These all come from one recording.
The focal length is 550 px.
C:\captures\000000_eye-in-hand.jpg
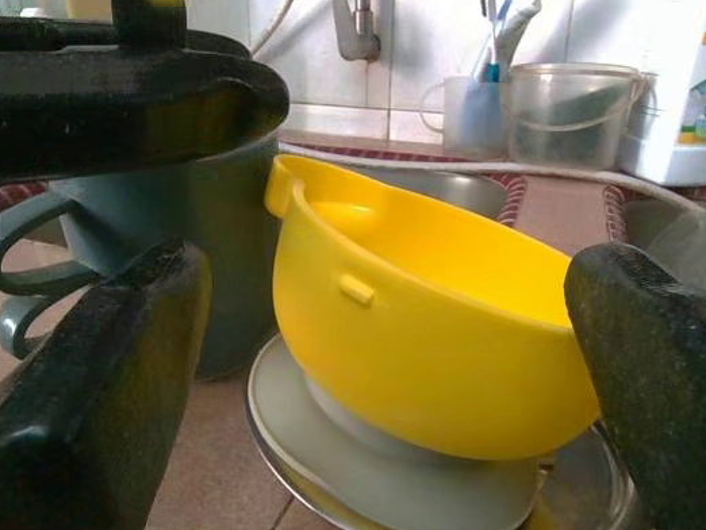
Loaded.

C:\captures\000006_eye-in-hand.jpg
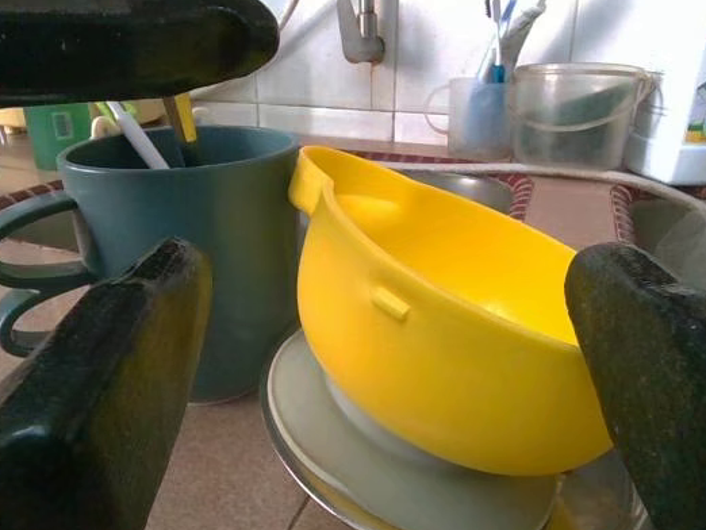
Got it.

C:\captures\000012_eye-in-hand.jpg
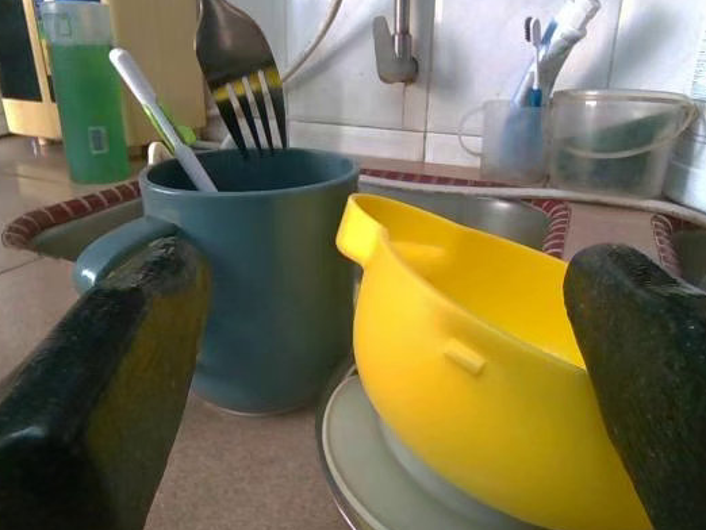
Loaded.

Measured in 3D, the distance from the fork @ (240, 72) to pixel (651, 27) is 482 millimeters.
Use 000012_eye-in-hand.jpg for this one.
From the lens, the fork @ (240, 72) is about 220 millimeters away.
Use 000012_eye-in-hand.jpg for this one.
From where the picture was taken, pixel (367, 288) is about 146 millimeters away.
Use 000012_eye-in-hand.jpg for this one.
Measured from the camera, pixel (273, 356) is 202 millimeters away.
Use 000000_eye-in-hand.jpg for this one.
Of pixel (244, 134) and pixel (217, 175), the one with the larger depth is pixel (217, 175).
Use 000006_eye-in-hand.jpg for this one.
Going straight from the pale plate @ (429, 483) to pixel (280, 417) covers 46 millimeters.
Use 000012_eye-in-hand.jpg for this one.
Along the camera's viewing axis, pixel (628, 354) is 81 millimeters out.
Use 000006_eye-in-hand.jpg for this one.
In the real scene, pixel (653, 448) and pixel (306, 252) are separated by 104 millimeters, point to point.
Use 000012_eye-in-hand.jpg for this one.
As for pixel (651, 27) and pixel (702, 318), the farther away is pixel (651, 27).
